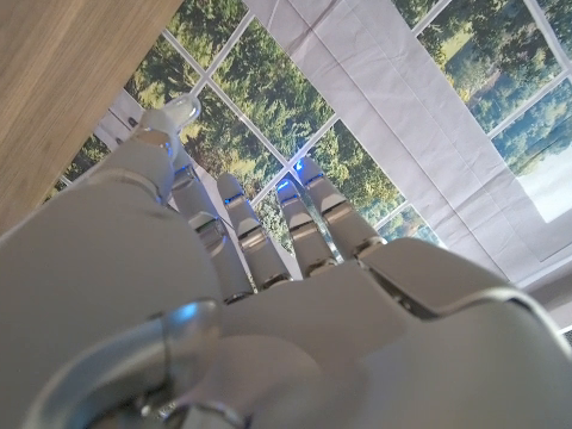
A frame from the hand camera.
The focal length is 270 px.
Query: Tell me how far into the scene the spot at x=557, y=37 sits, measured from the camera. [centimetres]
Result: The range from the camera to the spot at x=557, y=37 is 41.0 centimetres.
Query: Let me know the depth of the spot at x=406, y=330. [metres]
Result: Relative to the camera, the spot at x=406, y=330 sits at a depth of 0.057 metres.
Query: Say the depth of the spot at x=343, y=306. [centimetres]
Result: From where the picture was taken, the spot at x=343, y=306 is about 6.5 centimetres away.
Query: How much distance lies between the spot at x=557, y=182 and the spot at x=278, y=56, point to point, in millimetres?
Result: Measured in 3D, the distance from the spot at x=557, y=182 to the spot at x=278, y=56 is 504 millimetres.
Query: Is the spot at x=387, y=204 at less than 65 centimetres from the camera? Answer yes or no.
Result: yes
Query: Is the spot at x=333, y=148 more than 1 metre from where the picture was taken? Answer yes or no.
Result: no
